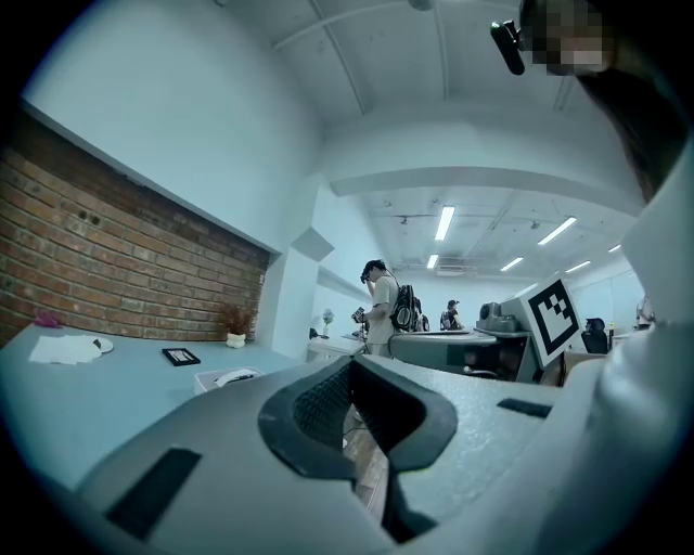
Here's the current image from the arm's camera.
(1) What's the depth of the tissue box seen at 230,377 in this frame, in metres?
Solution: 0.361 m.
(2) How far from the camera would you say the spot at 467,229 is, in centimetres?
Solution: 338.3 cm.
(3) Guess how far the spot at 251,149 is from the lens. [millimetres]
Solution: 803 mm.
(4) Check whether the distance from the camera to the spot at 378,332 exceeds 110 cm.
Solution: Yes.
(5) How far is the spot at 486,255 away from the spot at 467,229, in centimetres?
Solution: 184.5 cm.
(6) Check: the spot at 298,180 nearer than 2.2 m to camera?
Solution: Yes.
